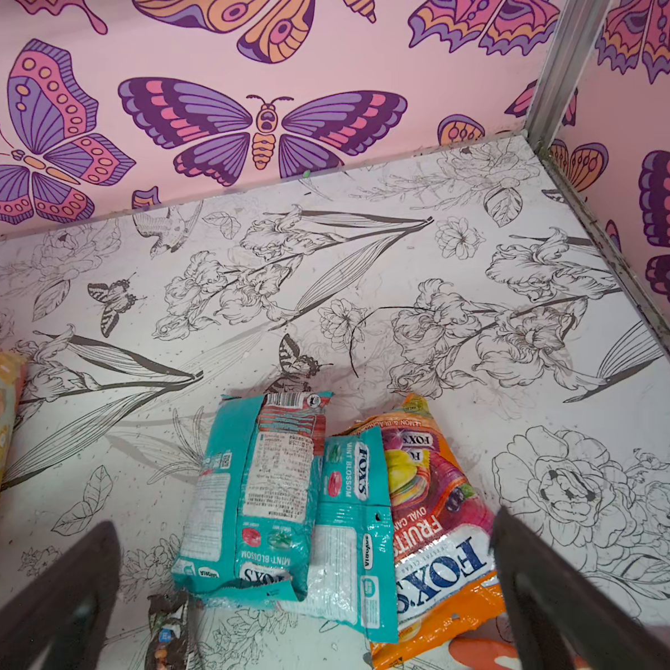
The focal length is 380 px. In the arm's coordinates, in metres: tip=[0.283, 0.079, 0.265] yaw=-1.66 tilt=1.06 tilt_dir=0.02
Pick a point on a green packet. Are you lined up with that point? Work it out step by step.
Green packet: pixel (353, 570)
Going straight down, the gripper lands at: (355, 574)
Gap right in the image ≈ -0.001 m
Gap up in the image ≈ 0.002 m
Image right, in the arm's axes = (cos(yaw), sin(yaw)) = (cos(-1.66), sin(-1.66)) = (-0.089, -0.996)
Image up, in the arm's axes = (-sin(yaw), cos(yaw)) = (0.996, -0.089)
Move = gap right × image right + gap up × image up = -0.001 × (-0.089, -0.996) + 0.002 × (0.996, -0.089) = (0.002, 0.001) m
Target = tip + move = (0.283, 0.079) + (0.002, 0.001) = (0.285, 0.080) m
Length of the move = √(0.002² + 0.001²) = 0.002 m
Lined up (within 0.02 m)? 0.002 < 0.02, so yes
